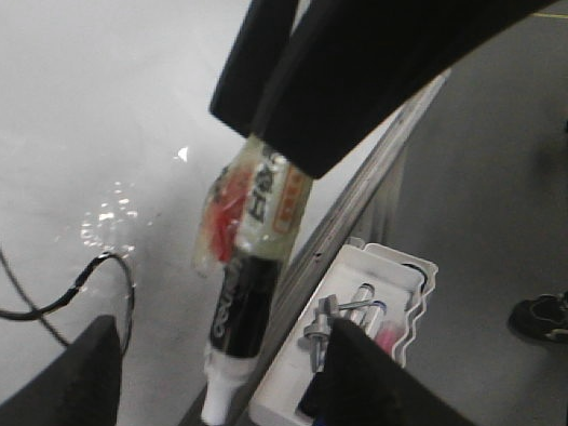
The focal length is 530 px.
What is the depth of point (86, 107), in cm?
23.8
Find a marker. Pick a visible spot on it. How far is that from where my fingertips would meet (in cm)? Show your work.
Where the fingertips would meet: at (221, 355), depth ≈ 11.6 cm
Marker: at (279, 192), depth ≈ 12.7 cm
Forward = object depth - fingertip depth = 12.7 - 11.6 = 1.1 cm
Right of the fingertips ≈ 1.4 cm
Down from the fingertips ≈ -3.6 cm
Total distance = √(forward² + right² + down²) = √(1.1² + 1.4² + (-3.6)²) = 4.0 cm
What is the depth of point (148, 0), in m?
0.288
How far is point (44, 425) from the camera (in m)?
0.072
